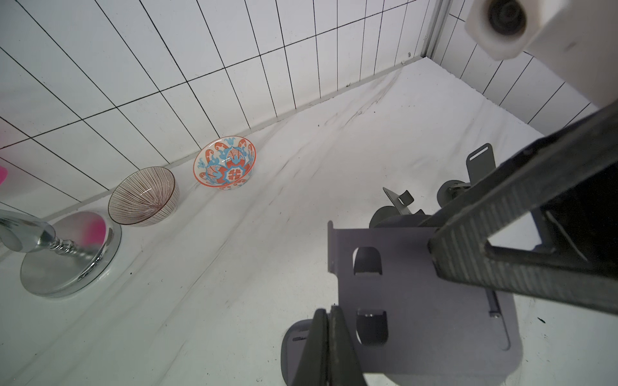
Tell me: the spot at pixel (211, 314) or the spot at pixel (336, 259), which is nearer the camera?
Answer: The spot at pixel (336, 259).
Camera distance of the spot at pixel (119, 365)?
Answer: ~30.8 centimeters.
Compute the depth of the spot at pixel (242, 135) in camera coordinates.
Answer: ~52.3 centimeters.
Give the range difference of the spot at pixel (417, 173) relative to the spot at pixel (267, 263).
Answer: ~7.7 centimeters.
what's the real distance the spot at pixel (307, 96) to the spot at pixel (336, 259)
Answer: ~56.5 centimeters.
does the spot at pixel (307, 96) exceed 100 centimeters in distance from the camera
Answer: No.
